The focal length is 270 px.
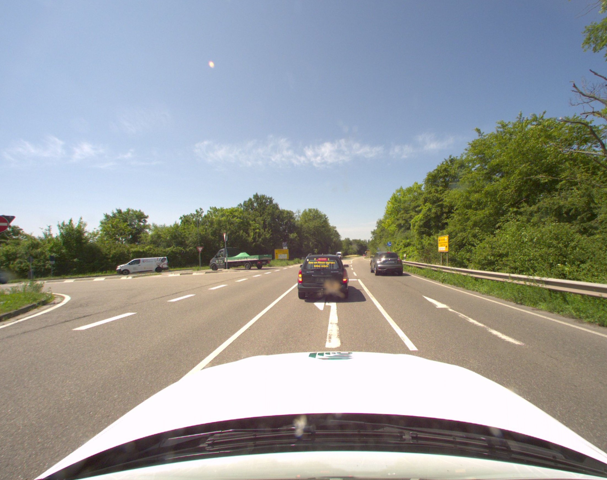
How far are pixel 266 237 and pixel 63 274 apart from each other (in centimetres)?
3017

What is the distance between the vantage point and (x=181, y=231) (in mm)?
44399

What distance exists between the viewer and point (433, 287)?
1078cm

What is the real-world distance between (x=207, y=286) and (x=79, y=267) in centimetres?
3459

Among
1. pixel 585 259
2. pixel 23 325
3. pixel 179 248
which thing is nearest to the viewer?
pixel 23 325

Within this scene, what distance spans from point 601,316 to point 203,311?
29.3 feet

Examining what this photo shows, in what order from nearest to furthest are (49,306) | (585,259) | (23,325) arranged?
(23,325), (585,259), (49,306)

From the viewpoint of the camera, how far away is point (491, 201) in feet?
43.2

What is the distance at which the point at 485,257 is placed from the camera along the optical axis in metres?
11.8

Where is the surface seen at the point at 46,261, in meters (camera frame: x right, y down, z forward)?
(-32.21, 2.69, 36.92)

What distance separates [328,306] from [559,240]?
8.39 meters

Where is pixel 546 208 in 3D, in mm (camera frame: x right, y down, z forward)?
(9443, -1212, 9637)

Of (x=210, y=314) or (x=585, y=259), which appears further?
(x=585, y=259)

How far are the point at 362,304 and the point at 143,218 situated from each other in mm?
50381

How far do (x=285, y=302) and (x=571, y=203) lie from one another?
1075cm

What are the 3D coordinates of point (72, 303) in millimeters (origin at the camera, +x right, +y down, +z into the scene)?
(-7647, 2098, 9623)

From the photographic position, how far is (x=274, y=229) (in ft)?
200

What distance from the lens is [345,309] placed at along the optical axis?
702 cm

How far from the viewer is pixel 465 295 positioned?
8.74 m

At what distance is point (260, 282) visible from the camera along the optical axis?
14.2 meters

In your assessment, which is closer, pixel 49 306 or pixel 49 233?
pixel 49 306

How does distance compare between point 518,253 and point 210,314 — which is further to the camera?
point 518,253

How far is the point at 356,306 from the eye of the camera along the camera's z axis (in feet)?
23.8
